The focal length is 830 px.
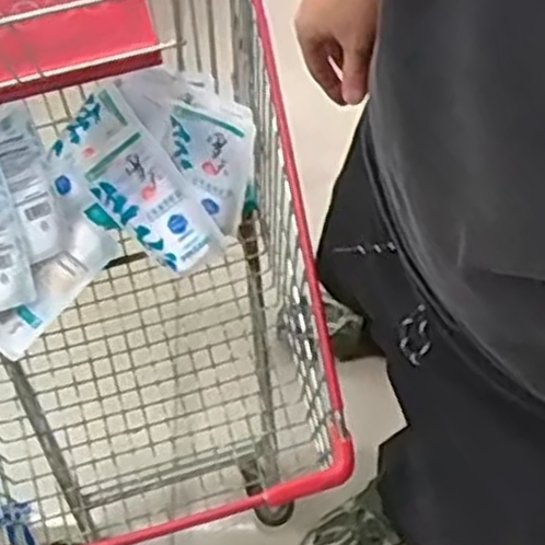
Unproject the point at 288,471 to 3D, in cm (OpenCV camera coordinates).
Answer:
(1.8, 22.8, 95.8)

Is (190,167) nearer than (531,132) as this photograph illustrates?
No

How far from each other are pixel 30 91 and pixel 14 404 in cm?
38.0

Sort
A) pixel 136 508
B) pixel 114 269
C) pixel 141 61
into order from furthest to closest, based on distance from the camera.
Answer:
pixel 114 269 > pixel 136 508 > pixel 141 61

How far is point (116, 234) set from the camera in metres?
1.090

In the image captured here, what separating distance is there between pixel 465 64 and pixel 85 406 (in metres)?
0.794

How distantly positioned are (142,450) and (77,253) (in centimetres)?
26.4

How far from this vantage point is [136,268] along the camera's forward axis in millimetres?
1073

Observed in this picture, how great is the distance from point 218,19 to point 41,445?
549 millimetres

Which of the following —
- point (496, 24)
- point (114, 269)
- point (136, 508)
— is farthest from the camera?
point (114, 269)

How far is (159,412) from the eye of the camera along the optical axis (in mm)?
1007

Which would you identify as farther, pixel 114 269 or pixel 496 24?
pixel 114 269

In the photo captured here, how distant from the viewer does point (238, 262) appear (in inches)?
42.53

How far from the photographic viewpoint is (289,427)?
3.220ft

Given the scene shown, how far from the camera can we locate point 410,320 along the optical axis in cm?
50.4

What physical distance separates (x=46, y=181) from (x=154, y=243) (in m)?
0.156

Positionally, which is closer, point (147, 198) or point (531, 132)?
point (531, 132)

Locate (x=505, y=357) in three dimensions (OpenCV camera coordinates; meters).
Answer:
(0.108, 0.039, 0.388)

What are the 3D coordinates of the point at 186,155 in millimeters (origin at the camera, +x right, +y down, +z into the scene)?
(-105, -142, 1005)

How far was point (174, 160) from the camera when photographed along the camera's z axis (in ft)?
3.362

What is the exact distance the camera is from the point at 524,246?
1.051 feet

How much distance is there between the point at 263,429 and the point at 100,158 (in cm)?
39.2

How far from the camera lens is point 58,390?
101.8cm
